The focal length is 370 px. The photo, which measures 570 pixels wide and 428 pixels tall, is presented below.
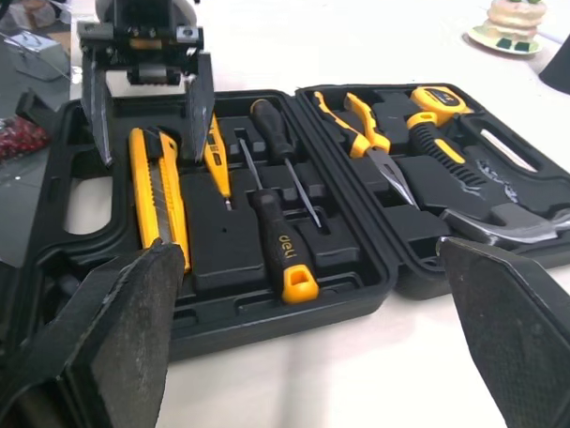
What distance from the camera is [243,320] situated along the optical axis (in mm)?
168

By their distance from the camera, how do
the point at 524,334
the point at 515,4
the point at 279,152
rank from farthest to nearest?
the point at 515,4, the point at 279,152, the point at 524,334

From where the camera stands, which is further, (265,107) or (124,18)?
(265,107)

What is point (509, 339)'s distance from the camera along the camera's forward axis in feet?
0.232

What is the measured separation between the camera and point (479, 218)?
24.5cm

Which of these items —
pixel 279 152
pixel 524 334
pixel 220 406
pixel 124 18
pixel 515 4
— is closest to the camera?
pixel 524 334

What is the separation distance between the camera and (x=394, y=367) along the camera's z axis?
0.586 ft

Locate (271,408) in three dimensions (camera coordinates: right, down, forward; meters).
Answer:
(-0.006, 0.085, 0.160)

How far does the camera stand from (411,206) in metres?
0.244

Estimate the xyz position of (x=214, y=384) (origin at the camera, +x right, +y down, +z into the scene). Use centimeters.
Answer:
(-3.2, 7.6, 16.5)

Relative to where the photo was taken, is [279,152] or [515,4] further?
[515,4]

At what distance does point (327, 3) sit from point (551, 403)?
2.397 feet

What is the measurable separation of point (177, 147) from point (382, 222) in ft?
0.524

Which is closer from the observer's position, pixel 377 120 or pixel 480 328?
pixel 480 328

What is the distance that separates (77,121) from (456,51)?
1.700ft

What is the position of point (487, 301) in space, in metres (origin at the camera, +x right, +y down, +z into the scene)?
(0.044, 0.019, 0.079)

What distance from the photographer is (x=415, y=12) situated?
673 mm

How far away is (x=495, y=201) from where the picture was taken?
0.258m

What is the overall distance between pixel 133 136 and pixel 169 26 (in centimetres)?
7.5

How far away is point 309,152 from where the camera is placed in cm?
27.8

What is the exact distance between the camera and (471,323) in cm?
8.6

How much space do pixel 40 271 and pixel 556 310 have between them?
0.202 meters

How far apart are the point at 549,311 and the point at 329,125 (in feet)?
0.856
